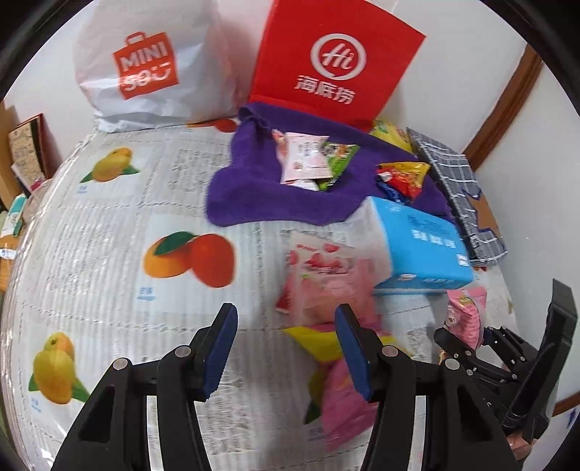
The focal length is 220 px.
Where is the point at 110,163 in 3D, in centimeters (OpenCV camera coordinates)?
(-22.3, -11.2, 20.1)

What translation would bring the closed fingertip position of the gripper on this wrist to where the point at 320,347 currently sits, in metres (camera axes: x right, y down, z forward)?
(0.025, 0.034, 0.018)

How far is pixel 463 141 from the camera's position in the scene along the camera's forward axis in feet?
1.571

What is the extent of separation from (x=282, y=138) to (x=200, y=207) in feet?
0.486

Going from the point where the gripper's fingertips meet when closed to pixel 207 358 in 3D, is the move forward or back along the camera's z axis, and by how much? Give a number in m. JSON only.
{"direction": "back", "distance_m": 0.058}

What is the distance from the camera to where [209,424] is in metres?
0.114

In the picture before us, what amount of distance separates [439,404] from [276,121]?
382mm

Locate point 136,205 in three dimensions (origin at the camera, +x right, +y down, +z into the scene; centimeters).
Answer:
(-15.2, -4.7, 18.6)

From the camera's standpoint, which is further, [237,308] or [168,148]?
[168,148]

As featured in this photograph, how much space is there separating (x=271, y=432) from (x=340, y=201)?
0.707 ft

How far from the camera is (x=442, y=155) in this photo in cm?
41.9

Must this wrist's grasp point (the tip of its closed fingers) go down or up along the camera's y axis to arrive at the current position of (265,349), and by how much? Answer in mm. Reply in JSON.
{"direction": "down", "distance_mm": 40}

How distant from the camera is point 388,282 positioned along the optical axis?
0.573 ft

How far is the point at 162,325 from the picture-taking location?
14.4 centimetres

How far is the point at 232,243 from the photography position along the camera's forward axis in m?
0.198

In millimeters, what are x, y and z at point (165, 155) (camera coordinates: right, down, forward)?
(-151, -120, 231)

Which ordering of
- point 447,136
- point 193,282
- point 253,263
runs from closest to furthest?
1. point 193,282
2. point 253,263
3. point 447,136

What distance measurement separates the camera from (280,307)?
0.574ft

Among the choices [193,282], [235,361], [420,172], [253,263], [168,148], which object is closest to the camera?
[235,361]

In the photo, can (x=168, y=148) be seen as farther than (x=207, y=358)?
Yes

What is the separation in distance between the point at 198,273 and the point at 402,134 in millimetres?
499

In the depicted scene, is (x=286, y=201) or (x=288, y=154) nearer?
(x=286, y=201)

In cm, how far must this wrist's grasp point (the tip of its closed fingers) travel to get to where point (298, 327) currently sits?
3.6

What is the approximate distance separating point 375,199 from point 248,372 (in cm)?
18.9

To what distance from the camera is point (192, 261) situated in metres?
0.177

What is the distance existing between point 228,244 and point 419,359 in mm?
228

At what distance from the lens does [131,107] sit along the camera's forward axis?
0.208 meters
